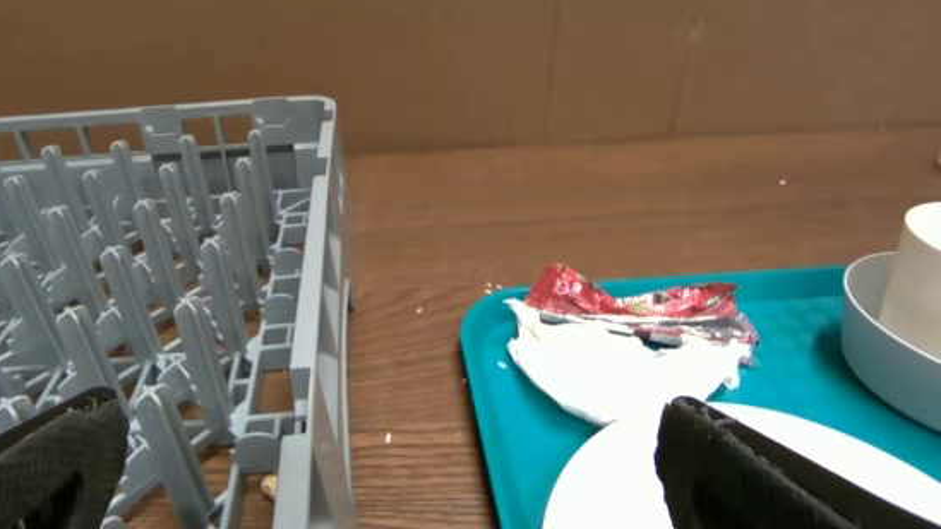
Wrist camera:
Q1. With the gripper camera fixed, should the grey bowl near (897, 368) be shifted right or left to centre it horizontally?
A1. left

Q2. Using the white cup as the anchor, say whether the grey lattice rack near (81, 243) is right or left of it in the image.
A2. left

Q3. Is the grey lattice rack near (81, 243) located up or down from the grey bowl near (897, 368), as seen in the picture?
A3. up

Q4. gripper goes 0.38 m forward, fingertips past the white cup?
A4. yes

